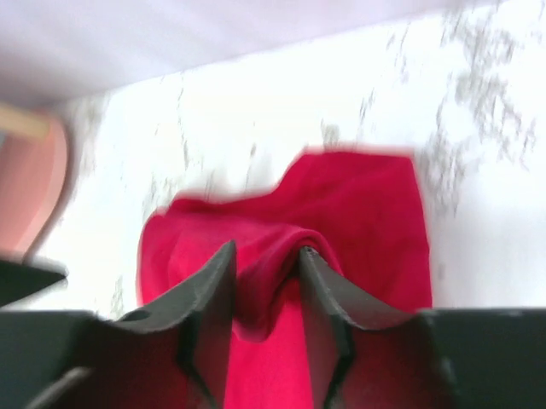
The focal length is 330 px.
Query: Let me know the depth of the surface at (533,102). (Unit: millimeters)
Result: About 187 mm from the camera.
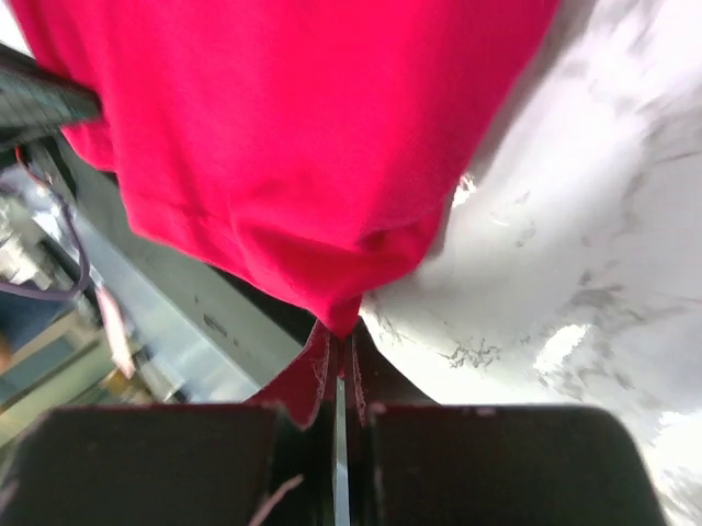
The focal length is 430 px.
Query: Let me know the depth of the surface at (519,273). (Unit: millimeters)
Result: About 97 mm from the camera.
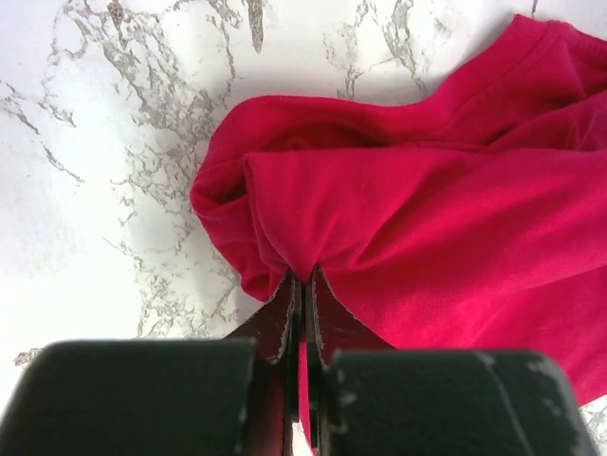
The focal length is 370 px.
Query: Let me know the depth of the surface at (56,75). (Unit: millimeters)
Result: About 126 mm from the camera.
